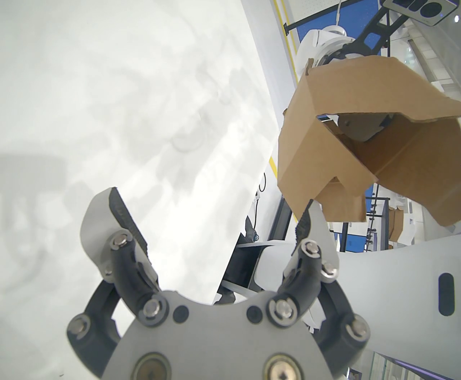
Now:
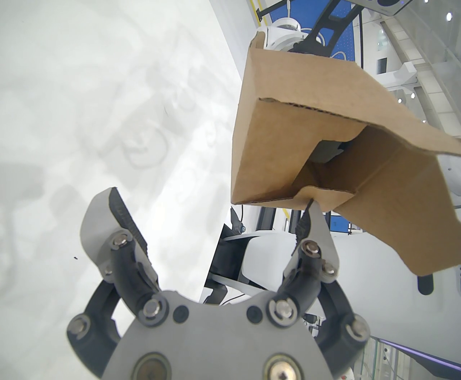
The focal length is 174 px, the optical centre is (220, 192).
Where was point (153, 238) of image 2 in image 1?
[179, 233]
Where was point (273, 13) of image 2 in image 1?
[300, 28]
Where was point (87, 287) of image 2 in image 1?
hidden
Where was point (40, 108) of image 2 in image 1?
[97, 103]
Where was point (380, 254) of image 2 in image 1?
[402, 273]
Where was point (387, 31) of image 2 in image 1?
[415, 49]
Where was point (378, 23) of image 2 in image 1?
[406, 41]
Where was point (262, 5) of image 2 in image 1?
[290, 20]
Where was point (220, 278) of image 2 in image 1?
[230, 284]
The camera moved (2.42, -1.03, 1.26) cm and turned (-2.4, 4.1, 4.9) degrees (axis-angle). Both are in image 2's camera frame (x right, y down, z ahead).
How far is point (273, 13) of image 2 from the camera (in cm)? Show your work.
In image 1: (300, 28)
Lens distortion: too large to triangulate
Estimated depth ≈ 214.6 cm
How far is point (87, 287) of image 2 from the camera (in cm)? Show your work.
In image 1: hidden, so can't triangulate
Estimated depth ≈ 20.6 cm
